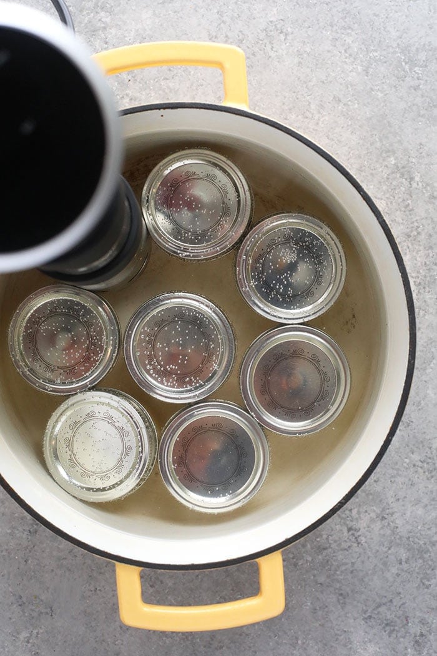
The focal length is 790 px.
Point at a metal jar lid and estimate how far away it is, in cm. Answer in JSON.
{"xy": [100, 445], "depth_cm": 52.1}
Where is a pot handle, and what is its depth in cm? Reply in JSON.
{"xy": [204, 613], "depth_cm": 46.8}
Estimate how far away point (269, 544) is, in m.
0.47
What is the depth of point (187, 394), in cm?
51.3
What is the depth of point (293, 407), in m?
0.52
